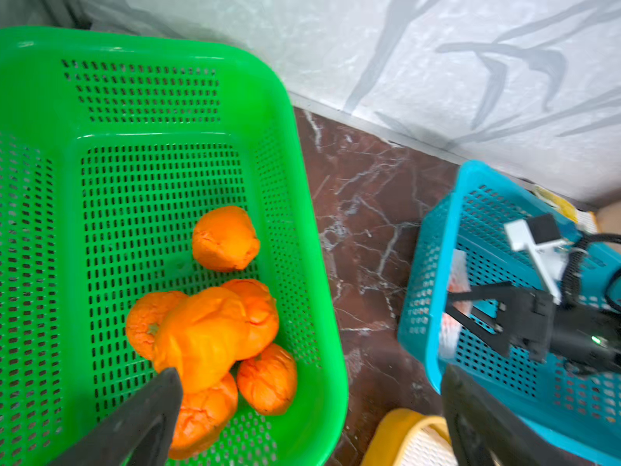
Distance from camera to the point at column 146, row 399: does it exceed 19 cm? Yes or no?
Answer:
no
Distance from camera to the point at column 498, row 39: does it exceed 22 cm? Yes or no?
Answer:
yes
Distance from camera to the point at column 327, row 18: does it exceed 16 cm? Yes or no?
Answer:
yes
